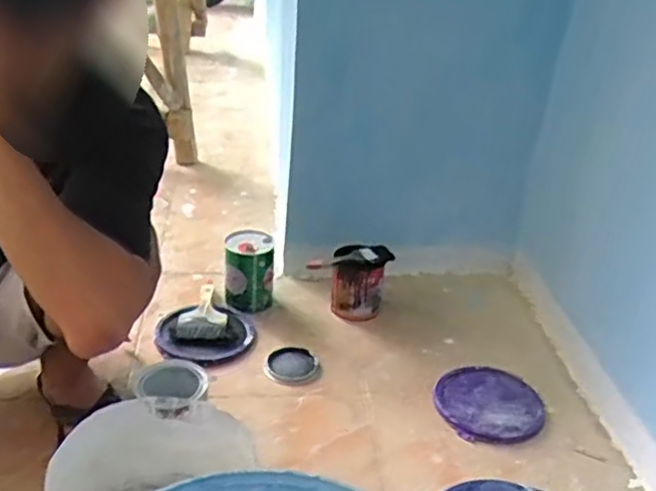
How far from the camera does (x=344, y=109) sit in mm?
1332

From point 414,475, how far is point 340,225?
0.732 meters

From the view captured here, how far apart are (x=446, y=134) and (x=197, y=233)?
67.9cm

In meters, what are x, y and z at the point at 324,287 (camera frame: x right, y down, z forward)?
(-0.008, 0.092, 1.479)

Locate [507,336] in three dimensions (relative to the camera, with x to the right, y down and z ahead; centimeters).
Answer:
(36.3, 18.4, 136.1)

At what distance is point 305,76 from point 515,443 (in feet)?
2.538

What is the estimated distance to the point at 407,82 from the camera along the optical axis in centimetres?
117.0

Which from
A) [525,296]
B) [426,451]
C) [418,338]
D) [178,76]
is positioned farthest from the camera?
[178,76]

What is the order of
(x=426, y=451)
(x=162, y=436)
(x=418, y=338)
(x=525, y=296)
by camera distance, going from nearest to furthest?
(x=162, y=436), (x=426, y=451), (x=418, y=338), (x=525, y=296)

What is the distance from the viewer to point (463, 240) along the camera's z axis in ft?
5.003

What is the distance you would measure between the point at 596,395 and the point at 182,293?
837 mm

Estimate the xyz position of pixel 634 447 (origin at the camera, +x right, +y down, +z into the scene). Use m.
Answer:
(0.484, 0.319, 1.061)

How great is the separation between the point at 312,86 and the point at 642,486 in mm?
904

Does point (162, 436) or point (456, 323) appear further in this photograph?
point (456, 323)

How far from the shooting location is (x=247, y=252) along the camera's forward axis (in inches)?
51.06

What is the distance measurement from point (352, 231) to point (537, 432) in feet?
2.249

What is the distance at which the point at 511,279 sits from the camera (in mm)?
1512

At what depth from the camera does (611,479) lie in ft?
3.406

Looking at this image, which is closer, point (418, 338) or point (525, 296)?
point (418, 338)

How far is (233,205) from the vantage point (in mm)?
1765

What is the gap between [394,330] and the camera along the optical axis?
1.327m

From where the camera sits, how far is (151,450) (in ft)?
2.884

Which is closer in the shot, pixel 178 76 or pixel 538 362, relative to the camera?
pixel 538 362
